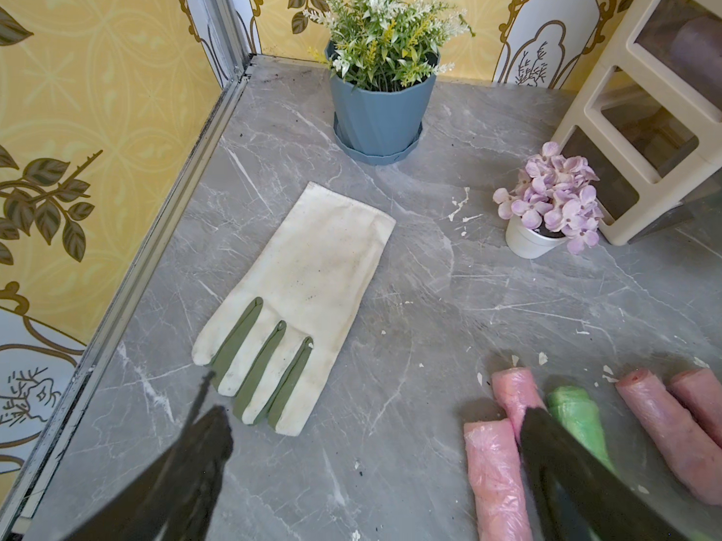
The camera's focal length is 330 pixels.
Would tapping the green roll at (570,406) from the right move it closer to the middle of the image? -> yes
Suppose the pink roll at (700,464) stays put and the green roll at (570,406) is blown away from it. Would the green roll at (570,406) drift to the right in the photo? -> no
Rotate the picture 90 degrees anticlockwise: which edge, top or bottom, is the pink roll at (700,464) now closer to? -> top
